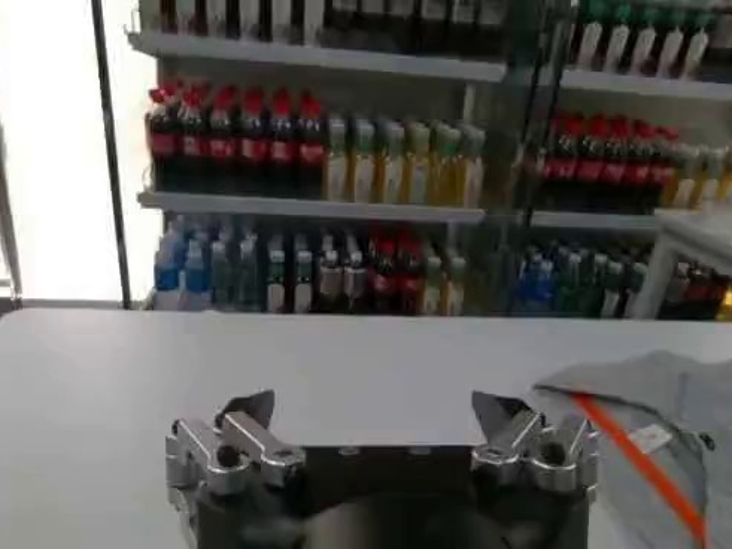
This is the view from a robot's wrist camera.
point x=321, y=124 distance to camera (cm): 122.6
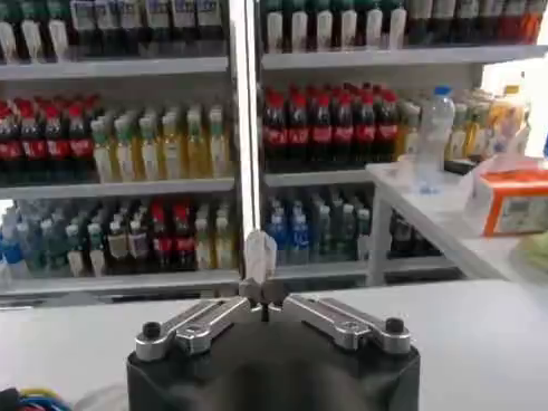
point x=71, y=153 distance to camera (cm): 111.0
